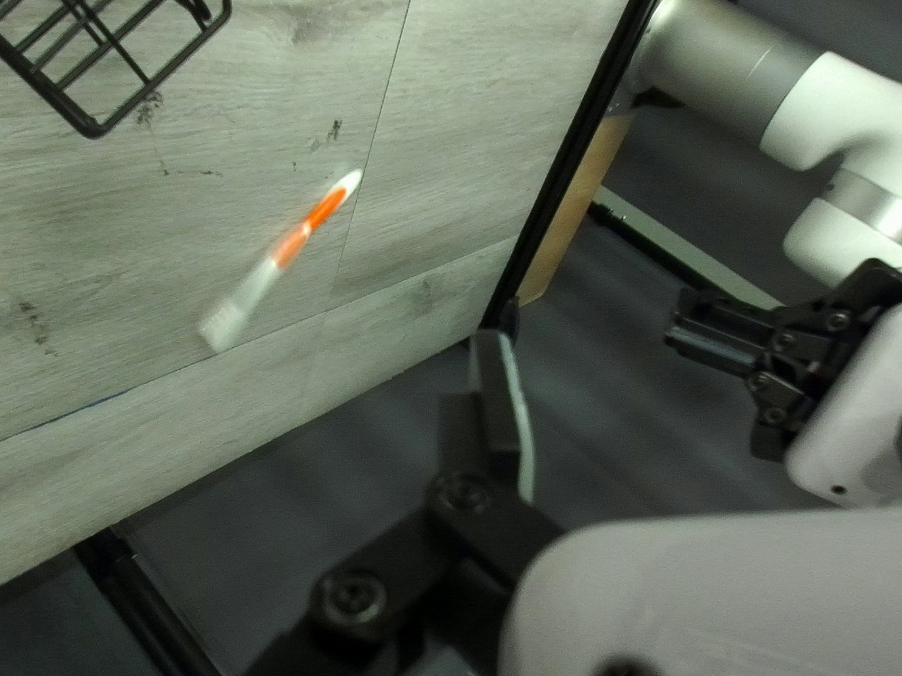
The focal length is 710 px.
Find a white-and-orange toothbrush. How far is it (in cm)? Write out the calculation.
Pixel: (224, 324)
Edges: (207, 343), (359, 182)
Size in the image = √((359 − 207)² + (343 − 182)²) = 221 px
Physical size ≈ 16.1 cm
Distance = focal length × physical size / size in the image = 710 × 16.1 / 221 = 51.7 cm
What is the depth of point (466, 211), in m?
0.674
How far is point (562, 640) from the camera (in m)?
0.072
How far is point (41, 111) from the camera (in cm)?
31.9
